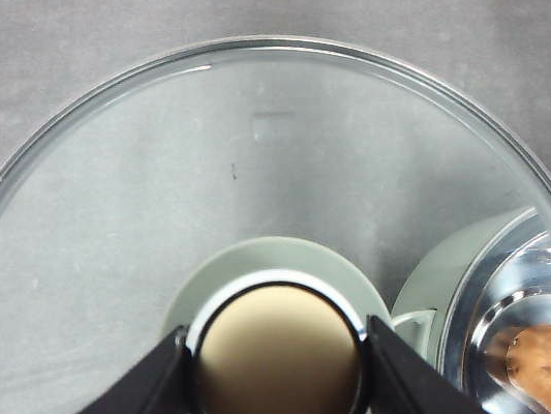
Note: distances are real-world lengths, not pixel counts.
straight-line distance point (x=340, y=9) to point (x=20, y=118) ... 318 mm
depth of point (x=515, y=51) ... 449 mm
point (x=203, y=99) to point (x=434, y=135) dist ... 217 mm
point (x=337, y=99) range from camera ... 442 mm
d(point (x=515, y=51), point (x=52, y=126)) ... 433 mm
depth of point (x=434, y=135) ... 432 mm
